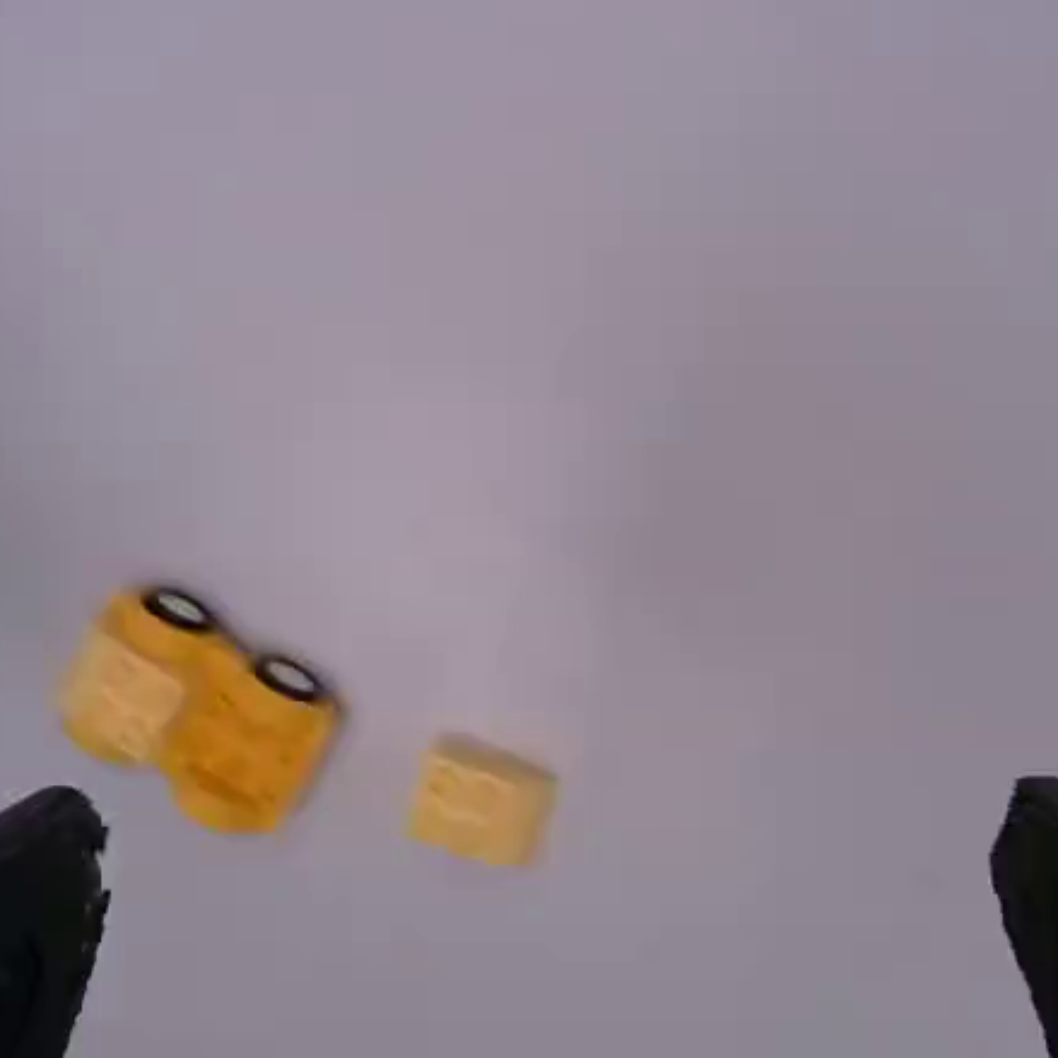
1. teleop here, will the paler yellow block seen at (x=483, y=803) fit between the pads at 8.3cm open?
Yes.
